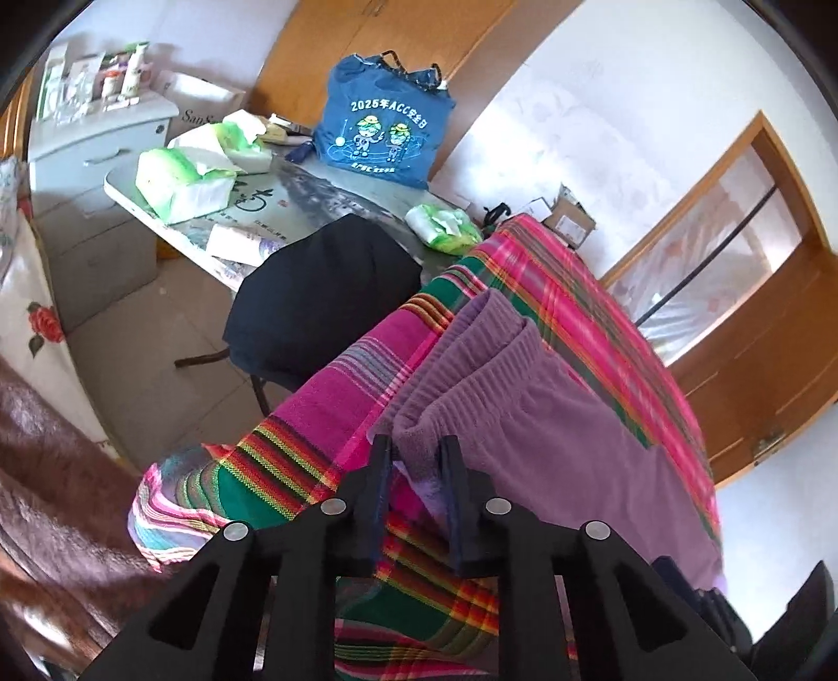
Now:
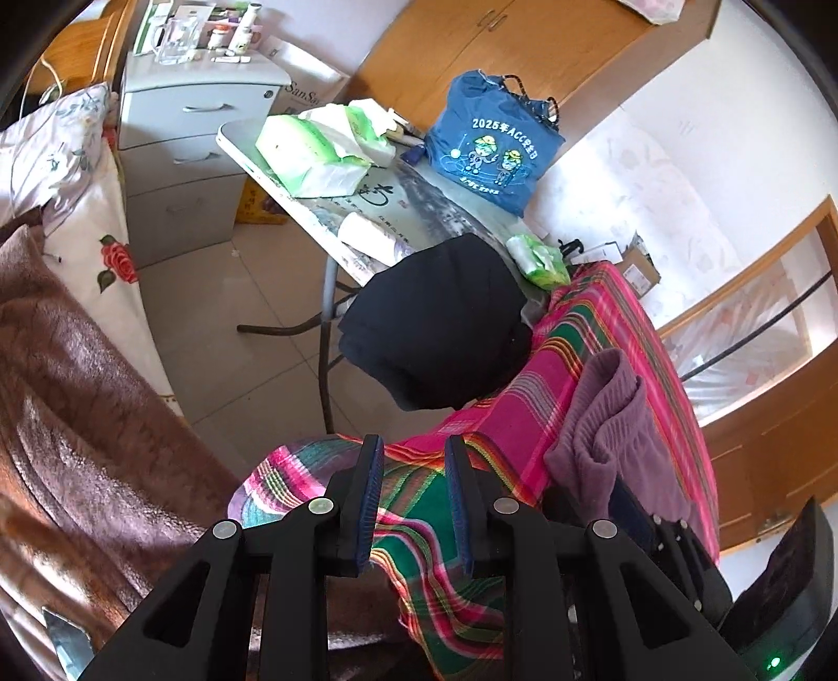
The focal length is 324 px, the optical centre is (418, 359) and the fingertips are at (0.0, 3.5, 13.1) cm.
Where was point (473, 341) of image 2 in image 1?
[356, 322]
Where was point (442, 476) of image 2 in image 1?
[226, 470]
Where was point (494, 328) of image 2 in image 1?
[382, 304]
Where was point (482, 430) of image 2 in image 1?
[277, 414]
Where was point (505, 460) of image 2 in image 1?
[306, 443]
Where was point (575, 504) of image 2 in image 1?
[410, 482]
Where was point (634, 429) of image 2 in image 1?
[518, 381]
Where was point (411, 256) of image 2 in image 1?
[279, 251]
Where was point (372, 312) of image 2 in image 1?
[248, 317]
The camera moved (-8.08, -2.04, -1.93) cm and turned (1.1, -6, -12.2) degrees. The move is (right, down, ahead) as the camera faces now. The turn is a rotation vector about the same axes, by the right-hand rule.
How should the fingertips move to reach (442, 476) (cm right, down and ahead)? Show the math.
In image 1: (226, 470)
Lens distortion: too large to triangulate
Depth by eye ≈ 12.9 cm
Right of the camera ≈ 1.0 cm
Down from the camera ≈ 4.9 cm
From the fingertips = (right, down, depth) - fingertips = (1.0, 4.9, 12.9) - (0.0, 3.5, 13.1) = (1.0, 1.4, -0.2) cm
Between the fingers? maybe
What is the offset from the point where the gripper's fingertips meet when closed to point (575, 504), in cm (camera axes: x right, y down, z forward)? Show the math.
In image 1: (410, 482)
Lens distortion: too large to triangulate
Depth by eye ≈ 13.4 cm
Right of the camera ≈ 7.7 cm
Down from the camera ≈ 7.1 cm
From the fingertips = (right, down, depth) - fingertips = (7.7, 7.1, 13.4) - (0.0, 3.5, 13.1) = (7.7, 3.6, 0.3) cm
Between the fingers? no
